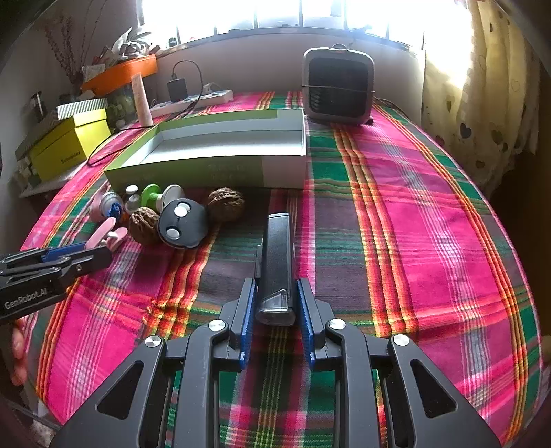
Question: The spot at pixel (148, 308) is how far from the camera in mm? No need to be exact.
Answer: 121 mm

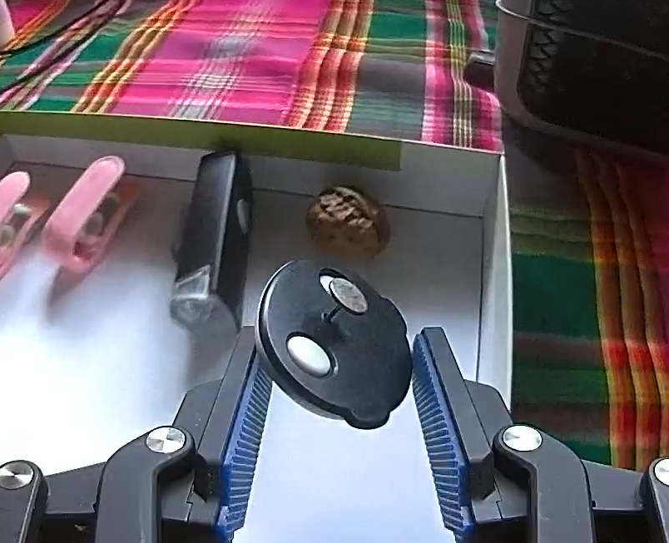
Question: The spot at pixel (432, 2) is how far from the camera in mm? No need to be exact.
Answer: 319 mm

